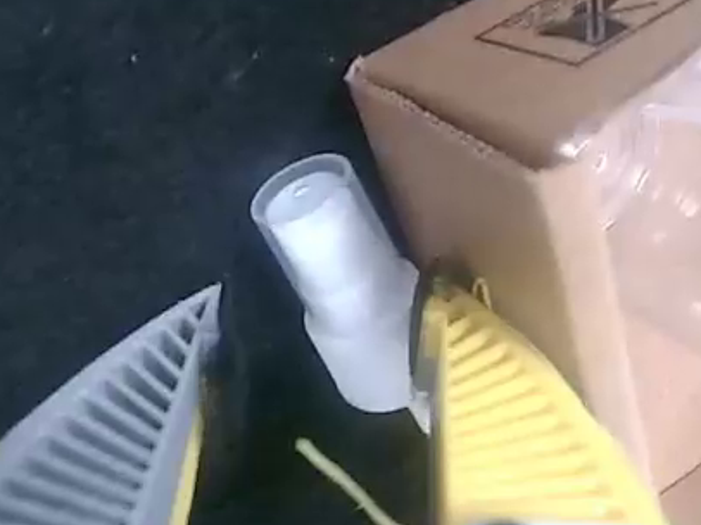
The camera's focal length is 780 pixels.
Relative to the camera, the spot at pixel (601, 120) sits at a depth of 0.08 metres.
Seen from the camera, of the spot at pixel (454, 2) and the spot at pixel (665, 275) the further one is the spot at pixel (665, 275).
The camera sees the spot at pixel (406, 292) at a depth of 0.13 metres.
